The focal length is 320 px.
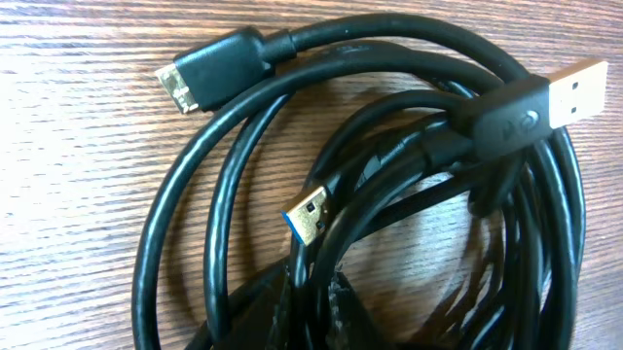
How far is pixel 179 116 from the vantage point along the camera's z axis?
0.283ft

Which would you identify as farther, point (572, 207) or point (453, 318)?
point (453, 318)

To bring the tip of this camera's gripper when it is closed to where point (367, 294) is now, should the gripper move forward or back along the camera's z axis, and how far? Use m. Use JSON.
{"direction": "forward", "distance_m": 0.019}

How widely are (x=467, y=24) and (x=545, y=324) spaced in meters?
0.103

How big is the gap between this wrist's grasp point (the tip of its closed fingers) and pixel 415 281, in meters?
0.048

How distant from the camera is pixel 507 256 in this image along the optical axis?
4.80 inches

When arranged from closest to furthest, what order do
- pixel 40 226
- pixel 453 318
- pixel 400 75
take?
pixel 40 226 → pixel 400 75 → pixel 453 318

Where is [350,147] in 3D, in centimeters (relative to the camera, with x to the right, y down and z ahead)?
(1.1, -0.8, 9.2)

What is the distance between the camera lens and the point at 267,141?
0.313ft

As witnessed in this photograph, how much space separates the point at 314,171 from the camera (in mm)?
89

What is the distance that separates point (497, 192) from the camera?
3.51 inches

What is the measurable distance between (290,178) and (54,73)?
0.066 m

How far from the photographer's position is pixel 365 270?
0.369ft

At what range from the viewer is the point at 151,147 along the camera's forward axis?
8.5 cm

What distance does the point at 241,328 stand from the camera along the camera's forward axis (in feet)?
0.201

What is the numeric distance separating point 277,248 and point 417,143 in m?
0.053

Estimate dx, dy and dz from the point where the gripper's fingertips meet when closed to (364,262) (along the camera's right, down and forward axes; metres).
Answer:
(0.020, -0.003, 0.017)

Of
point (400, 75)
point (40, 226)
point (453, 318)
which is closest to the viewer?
point (40, 226)

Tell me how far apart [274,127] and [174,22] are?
0.038 m

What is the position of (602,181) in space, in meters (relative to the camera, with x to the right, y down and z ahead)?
(0.141, 0.003, 0.152)

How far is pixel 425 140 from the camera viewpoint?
7.5 cm

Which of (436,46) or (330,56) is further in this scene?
(436,46)

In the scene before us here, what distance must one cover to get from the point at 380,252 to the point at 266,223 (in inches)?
1.71

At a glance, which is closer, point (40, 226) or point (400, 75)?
point (40, 226)

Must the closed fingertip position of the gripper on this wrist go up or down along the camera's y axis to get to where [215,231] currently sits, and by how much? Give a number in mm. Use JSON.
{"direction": "up", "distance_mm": 20}

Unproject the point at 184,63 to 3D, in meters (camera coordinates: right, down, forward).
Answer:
(-0.031, -0.027, 0.077)
